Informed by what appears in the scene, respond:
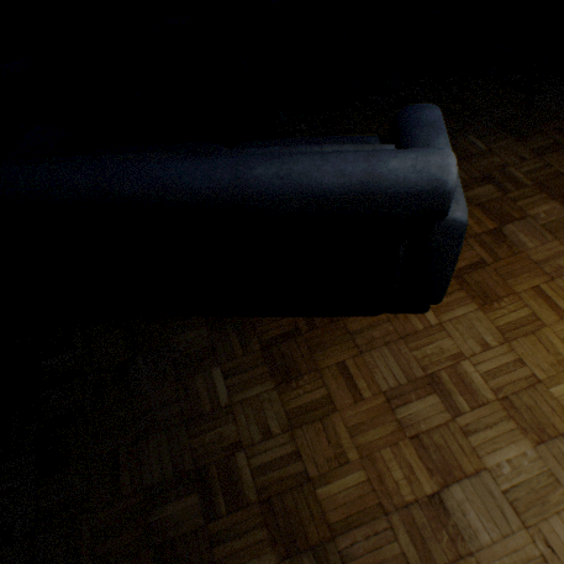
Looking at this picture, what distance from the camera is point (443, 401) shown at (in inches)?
75.8

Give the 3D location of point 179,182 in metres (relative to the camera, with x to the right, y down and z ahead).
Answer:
(-0.42, -0.41, 1.67)

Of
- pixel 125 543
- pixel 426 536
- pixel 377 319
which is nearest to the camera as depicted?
pixel 426 536

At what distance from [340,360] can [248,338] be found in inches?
21.6

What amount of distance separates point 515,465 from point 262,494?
115 cm

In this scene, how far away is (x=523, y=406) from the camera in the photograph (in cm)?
186

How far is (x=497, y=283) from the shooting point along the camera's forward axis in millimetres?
2339

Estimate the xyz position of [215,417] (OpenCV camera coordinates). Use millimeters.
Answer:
(-342, 704, 2017)

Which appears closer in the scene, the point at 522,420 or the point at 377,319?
the point at 522,420

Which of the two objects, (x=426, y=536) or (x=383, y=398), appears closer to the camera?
(x=426, y=536)

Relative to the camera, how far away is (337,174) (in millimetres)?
1570

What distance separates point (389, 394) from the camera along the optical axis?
198 centimetres

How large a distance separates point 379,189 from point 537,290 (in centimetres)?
138

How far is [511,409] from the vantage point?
6.10 ft

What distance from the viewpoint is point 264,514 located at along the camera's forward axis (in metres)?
1.70

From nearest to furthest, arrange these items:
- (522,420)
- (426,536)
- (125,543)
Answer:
(426,536) → (125,543) → (522,420)

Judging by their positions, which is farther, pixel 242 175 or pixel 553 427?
pixel 553 427

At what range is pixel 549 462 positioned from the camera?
5.55ft

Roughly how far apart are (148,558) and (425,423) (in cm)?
138

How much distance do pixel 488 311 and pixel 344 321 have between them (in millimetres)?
817

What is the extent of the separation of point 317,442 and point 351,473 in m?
0.21

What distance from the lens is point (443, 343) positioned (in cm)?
213

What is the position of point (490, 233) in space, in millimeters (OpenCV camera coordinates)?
(1384, -316, 2597)
